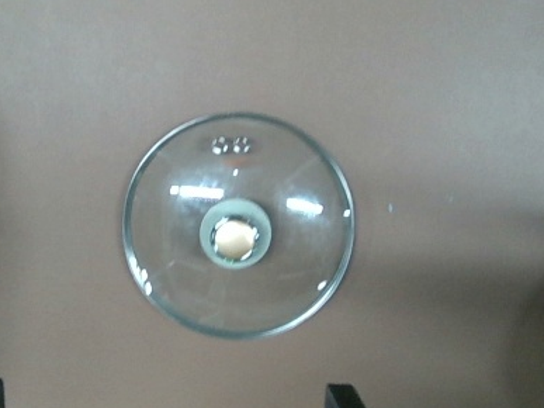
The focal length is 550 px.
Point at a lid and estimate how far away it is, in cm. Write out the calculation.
Location: (241, 211)
Endpoints: (124, 225), (353, 225)
Apparent size = 353 − 124 = 229 px
Real size ≈ 24.0 cm
Distance = focal length × real size ÷ apparent size = 550 × 24.0 ÷ 229 = 57.6 cm
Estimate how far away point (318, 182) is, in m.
0.560
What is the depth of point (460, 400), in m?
0.586
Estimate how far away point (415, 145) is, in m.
0.548
